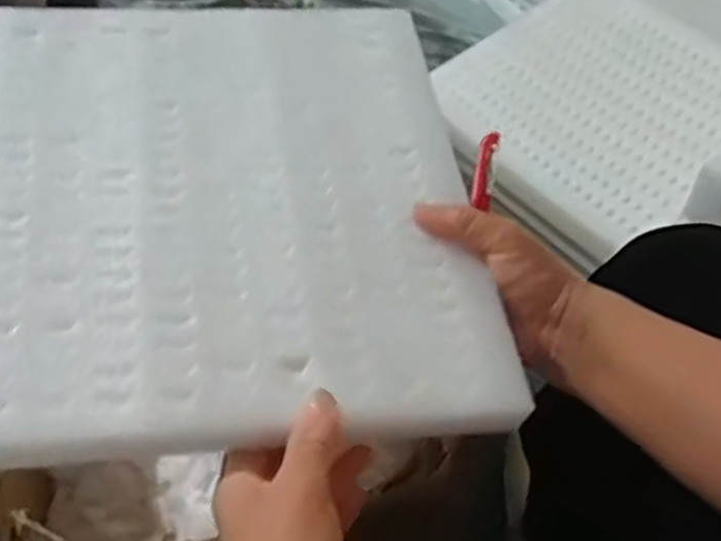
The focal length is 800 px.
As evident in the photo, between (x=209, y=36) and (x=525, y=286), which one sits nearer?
(x=525, y=286)

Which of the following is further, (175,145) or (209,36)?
(209,36)

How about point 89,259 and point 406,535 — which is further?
point 406,535

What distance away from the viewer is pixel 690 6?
1.039 meters

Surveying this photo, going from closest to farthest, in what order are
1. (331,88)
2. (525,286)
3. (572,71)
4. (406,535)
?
(525,286), (331,88), (406,535), (572,71)

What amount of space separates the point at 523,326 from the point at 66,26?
1.204ft

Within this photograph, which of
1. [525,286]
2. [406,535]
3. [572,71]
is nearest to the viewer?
[525,286]

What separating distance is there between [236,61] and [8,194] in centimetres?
18.6

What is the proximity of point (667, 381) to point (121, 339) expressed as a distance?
302mm

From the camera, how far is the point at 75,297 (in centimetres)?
41.9

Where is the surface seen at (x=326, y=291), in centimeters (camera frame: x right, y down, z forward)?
(-1.9, 1.2, 44.9)

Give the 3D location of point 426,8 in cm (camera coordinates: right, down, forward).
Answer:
(10.5, -42.8, 133.0)

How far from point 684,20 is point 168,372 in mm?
900

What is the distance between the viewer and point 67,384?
388mm

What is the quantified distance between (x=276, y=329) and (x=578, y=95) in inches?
27.55

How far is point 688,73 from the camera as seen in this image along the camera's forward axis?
0.993m

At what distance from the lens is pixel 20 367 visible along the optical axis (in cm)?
39.1

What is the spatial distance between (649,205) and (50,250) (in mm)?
660

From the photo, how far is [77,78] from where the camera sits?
20.38 inches

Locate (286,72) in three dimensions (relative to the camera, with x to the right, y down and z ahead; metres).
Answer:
(-0.052, -0.137, 0.556)

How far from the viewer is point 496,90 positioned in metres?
0.994

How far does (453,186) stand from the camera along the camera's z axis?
1.705 feet

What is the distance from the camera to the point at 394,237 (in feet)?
1.587
